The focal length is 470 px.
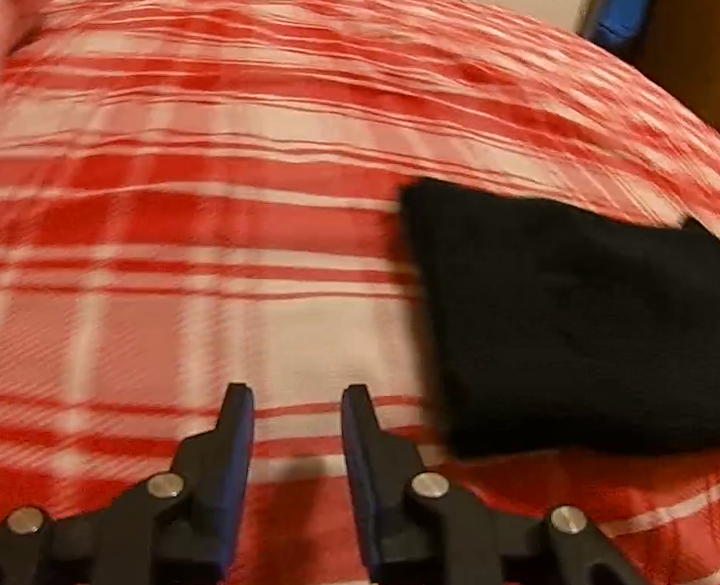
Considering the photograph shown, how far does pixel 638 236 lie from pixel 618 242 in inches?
1.31

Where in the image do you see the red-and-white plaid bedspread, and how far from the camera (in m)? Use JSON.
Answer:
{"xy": [230, 234], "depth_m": 0.173}

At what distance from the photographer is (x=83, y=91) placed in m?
0.234

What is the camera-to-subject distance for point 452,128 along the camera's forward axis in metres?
0.315

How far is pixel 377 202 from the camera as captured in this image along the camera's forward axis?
0.704 feet

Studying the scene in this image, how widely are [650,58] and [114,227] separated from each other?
11.897 feet

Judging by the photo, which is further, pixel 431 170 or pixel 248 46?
pixel 248 46

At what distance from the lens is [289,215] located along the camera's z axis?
0.190 metres

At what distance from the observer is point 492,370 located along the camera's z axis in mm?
145

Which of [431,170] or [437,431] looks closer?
[437,431]

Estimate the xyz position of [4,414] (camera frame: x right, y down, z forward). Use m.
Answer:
(-0.101, 0.037, 0.101)

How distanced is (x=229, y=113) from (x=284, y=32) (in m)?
0.235

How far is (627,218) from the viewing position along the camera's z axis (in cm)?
29.6

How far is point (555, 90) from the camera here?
0.545 meters

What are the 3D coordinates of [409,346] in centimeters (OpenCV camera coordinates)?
(1.8, 1.9, 16.0)

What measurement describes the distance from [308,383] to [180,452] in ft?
0.192

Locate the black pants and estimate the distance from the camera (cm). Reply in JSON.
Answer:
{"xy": [631, 325], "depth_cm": 17.2}

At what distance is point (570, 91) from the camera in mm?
580
